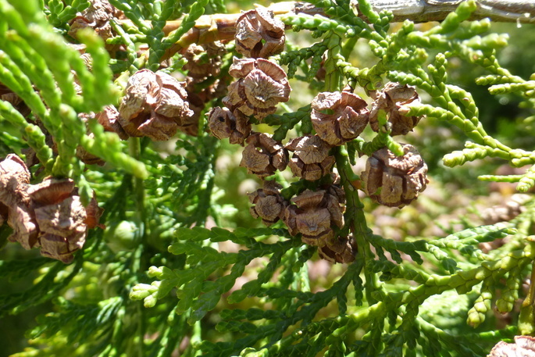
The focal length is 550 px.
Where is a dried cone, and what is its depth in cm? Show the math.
Position in the image: (16, 198)
Opposite edges: (5, 157), (29, 248)
Size in pixels = √((29 - 5)² + (248 - 157)²) = 94 px
Real size ≈ 1.3 cm
Depth = focal length · real size / size in pixels = 550 · 1.3 / 94 = 7.6 cm
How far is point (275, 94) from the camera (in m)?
0.082
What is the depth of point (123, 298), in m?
0.113
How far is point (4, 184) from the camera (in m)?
0.075
